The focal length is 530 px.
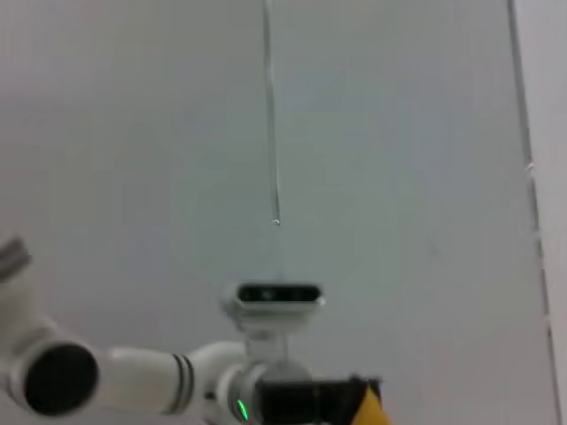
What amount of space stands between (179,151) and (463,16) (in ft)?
1.537

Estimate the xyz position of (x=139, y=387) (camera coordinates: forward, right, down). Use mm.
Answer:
(458, -127, 147)

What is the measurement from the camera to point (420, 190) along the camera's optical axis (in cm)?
77.3

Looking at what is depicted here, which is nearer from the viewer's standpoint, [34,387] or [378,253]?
[34,387]

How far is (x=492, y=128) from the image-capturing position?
79.8 centimetres

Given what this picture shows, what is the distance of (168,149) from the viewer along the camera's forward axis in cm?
72.7

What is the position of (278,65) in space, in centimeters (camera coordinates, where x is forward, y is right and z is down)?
(76.0, -1.5, -21.1)

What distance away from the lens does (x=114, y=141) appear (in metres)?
0.717

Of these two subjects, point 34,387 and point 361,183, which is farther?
point 361,183

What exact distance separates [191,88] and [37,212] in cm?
25.8

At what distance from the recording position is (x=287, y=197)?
0.743 m

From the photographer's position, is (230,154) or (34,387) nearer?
(34,387)

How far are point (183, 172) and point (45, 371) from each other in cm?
36.7

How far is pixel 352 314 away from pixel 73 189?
16.00 inches

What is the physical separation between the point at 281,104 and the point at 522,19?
38.2 centimetres

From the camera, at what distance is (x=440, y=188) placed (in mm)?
778

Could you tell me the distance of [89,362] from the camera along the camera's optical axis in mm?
420

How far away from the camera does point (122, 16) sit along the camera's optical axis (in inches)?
28.91

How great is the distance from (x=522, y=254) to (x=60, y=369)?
25.12 inches

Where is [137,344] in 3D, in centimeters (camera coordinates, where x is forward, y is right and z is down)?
(69.4, -19.5, 16.9)

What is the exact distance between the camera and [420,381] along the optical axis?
746 millimetres
